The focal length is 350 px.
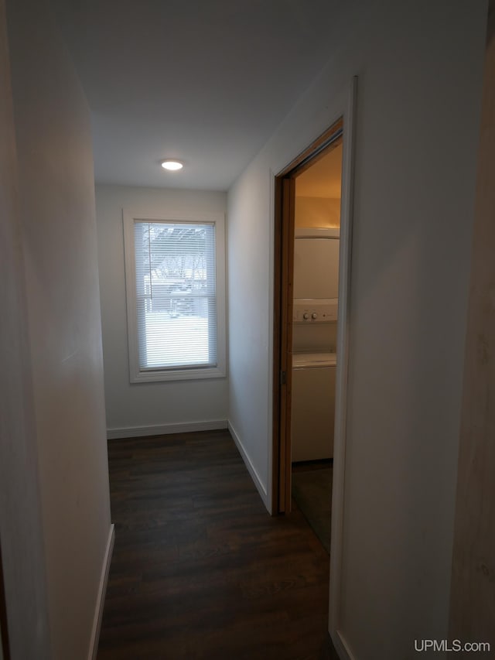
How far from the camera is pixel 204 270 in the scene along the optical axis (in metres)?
3.76

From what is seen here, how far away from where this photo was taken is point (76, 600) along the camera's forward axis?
1.26 m

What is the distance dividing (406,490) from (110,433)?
3297 millimetres

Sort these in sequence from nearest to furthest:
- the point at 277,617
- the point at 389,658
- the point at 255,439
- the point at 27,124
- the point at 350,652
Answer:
the point at 27,124 → the point at 389,658 → the point at 350,652 → the point at 277,617 → the point at 255,439

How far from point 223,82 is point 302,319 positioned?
82.8 inches

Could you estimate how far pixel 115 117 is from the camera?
2006 millimetres

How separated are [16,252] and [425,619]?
1.39 m

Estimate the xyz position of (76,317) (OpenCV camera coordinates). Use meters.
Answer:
(-0.70, -0.05, 1.44)

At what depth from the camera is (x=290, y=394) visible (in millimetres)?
2428

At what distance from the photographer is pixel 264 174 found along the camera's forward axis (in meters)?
2.44

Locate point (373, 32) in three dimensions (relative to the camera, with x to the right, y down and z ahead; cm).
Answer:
(41, -98, 116)

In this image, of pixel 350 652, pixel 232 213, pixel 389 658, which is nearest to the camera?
pixel 389 658

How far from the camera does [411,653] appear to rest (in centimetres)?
108

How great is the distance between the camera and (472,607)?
73 centimetres

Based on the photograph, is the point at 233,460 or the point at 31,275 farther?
the point at 233,460

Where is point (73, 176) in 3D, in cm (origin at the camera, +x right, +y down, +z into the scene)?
(-72, -64, 146)

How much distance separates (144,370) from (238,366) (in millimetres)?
1045

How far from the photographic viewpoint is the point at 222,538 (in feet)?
7.43

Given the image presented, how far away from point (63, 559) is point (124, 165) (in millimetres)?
2704

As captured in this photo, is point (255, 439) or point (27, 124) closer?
point (27, 124)

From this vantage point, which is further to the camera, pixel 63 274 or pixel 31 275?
pixel 63 274

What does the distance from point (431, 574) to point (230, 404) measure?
3.03 m

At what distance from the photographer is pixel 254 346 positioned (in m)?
2.82
